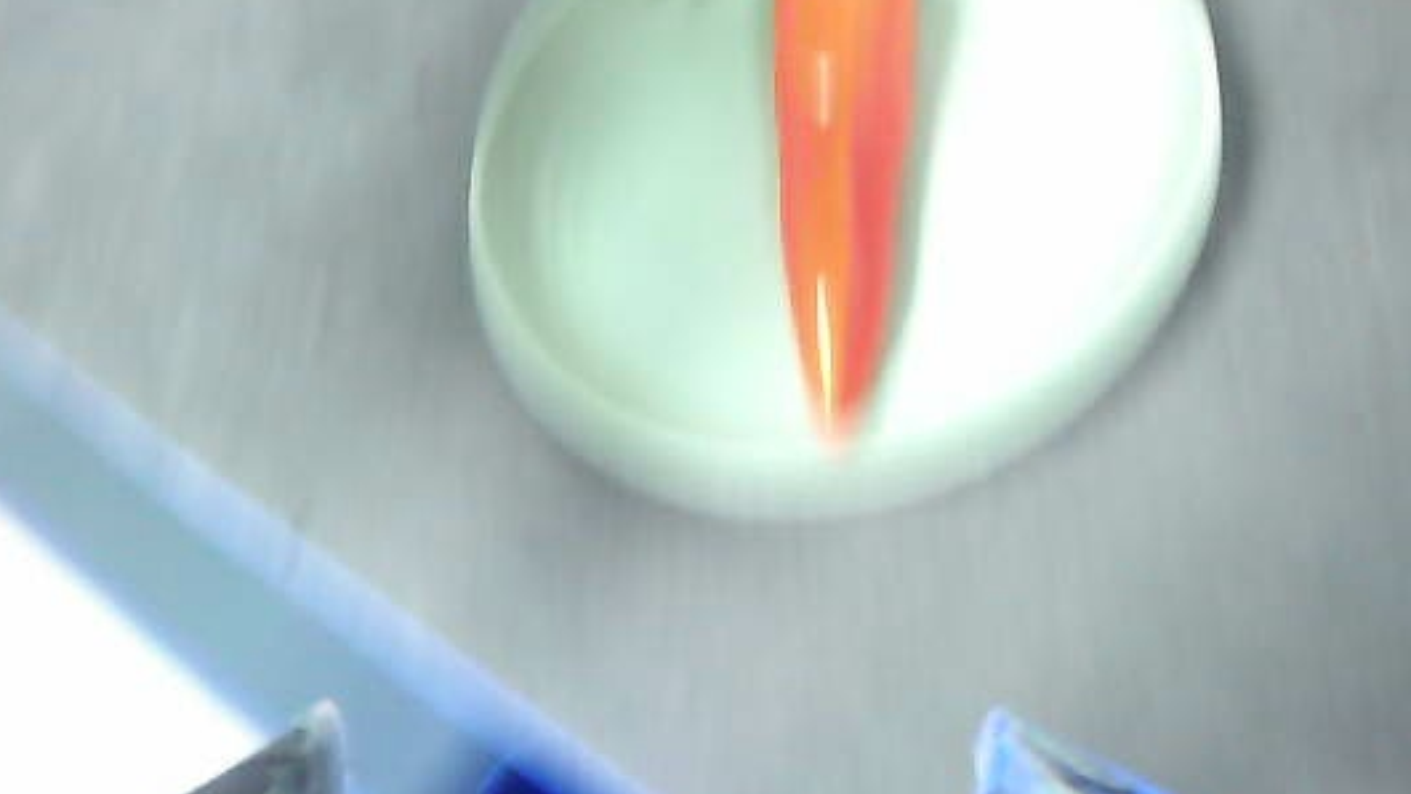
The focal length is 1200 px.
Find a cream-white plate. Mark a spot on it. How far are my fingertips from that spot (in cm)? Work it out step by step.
Where the fingertips would meet: pixel (667, 747), depth ≈ 13.4 cm
Cream-white plate: pixel (632, 299), depth ≈ 34.9 cm
Ahead = object depth − fingertip depth = 34.9 − 13.4 = 21.5 cm
Right of the fingertips ≈ -1.0 cm
Down from the fingertips ≈ -8.9 cm
Distance = √(ahead² + right² + down²) = √(21.5² + (-1.0)² + (-8.9)²) = 23.3 cm
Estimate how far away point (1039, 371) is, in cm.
29.9
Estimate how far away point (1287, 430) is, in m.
0.288
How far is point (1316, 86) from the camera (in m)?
0.308
